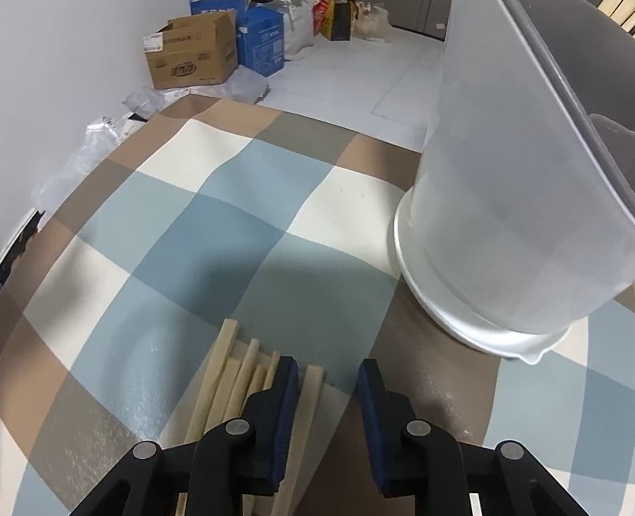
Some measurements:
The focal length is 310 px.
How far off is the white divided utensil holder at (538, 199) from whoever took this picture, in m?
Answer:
Roughly 0.062 m.
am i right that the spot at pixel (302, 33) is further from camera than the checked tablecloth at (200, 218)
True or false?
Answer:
True
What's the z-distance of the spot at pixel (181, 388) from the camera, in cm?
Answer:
11.4 cm or so.
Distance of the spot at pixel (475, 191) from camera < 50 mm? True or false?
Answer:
False
